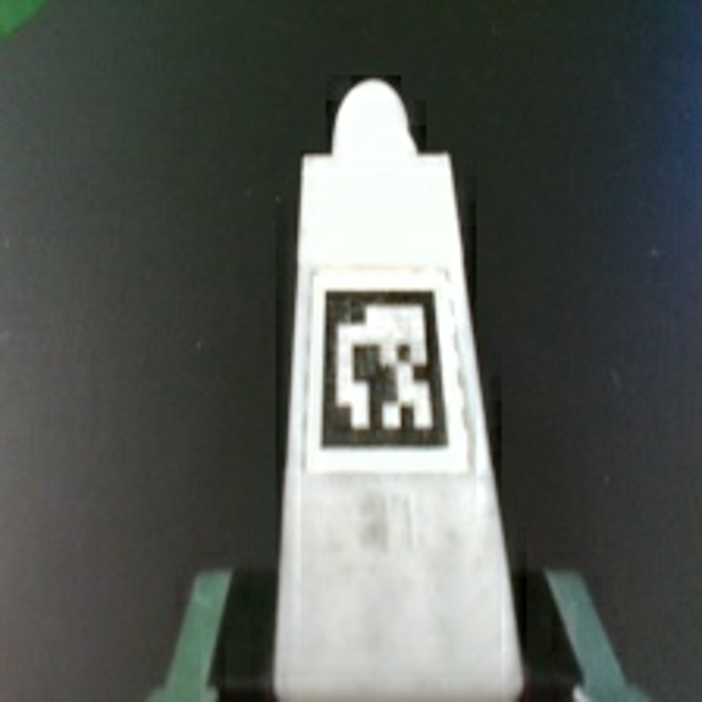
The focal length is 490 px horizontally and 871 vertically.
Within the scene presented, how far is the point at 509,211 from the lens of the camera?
5.83 inches

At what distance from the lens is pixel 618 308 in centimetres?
13.3

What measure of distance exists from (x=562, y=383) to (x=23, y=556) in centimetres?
12.0

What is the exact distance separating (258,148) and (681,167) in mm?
136

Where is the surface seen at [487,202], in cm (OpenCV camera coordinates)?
(4.0, -2.4, 14.9)

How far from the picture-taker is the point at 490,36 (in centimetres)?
19.1

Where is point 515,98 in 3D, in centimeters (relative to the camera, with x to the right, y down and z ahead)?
(5.6, -4.9, 17.4)

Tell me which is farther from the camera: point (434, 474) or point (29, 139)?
point (29, 139)

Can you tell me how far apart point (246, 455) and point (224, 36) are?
11.1 cm

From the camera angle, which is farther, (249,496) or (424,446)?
(249,496)

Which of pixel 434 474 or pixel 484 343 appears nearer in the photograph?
pixel 434 474

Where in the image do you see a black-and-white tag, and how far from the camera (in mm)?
(383,371), 80 mm

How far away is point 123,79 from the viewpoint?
0.17 meters

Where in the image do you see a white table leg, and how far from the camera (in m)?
(383, 283), 0.089 m

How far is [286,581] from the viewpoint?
66 mm

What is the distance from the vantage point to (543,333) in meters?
0.13

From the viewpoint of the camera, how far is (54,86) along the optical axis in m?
0.17

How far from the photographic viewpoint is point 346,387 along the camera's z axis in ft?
0.26

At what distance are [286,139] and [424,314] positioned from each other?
88 millimetres
